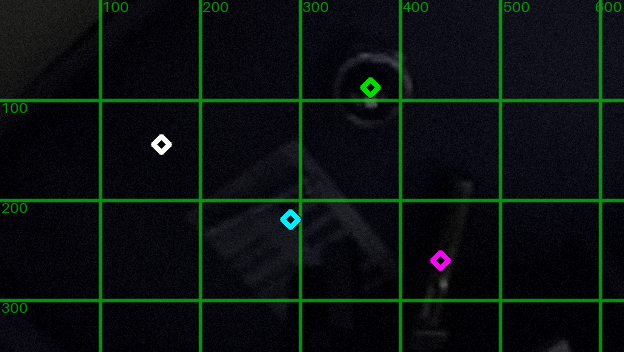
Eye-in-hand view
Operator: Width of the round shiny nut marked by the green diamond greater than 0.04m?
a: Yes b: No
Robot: b
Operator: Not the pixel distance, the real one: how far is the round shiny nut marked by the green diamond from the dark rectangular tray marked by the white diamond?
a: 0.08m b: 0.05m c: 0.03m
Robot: b
